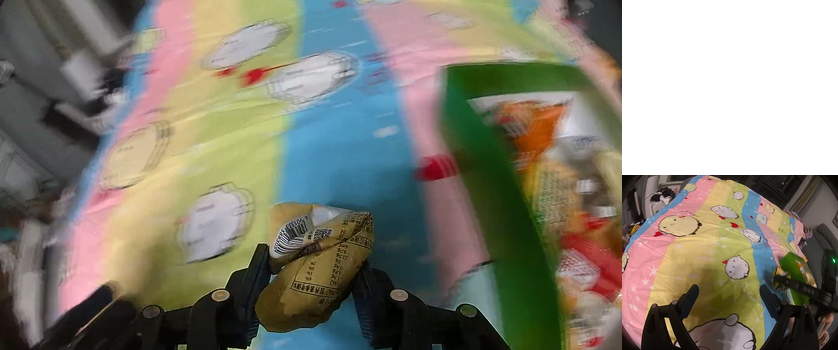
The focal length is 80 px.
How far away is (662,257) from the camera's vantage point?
5.16 inches

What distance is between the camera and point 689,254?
0.561 ft

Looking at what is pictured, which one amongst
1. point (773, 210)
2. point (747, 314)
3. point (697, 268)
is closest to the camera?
point (747, 314)

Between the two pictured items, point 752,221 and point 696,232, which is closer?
point 696,232

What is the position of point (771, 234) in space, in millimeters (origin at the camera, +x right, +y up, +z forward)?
(263, 180, 456)

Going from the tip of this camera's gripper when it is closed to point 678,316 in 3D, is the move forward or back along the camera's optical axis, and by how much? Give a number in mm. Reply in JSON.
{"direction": "back", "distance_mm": 82}

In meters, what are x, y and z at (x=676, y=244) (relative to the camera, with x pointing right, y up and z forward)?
(-0.129, 0.045, 0.166)

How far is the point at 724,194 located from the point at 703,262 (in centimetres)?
47.9

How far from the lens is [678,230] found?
191 mm

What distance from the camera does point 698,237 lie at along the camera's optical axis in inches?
8.29

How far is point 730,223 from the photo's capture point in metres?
0.33

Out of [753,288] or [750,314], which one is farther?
[753,288]

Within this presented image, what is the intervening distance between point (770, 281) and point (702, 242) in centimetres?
22.2

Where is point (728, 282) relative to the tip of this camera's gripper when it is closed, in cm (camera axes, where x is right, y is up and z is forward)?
(-0.3, -0.6, 4.1)

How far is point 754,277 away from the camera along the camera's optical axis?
0.21m

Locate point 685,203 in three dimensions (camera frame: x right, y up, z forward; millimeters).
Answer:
(-229, 307, 295)

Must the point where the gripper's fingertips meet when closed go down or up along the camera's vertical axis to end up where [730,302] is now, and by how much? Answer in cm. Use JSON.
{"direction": "down", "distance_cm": 4.0}

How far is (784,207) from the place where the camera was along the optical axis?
3.309 ft

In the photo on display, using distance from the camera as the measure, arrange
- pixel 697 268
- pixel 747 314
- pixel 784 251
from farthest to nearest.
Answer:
pixel 784 251
pixel 697 268
pixel 747 314

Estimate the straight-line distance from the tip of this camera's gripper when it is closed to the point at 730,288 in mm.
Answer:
37

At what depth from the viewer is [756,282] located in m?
0.20

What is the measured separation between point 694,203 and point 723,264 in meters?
0.39

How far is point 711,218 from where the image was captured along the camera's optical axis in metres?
0.30

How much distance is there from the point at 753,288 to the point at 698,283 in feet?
0.41

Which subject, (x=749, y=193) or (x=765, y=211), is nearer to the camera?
(x=749, y=193)

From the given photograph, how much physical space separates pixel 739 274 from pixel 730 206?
1.489ft

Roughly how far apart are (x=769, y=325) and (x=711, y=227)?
0.33 m
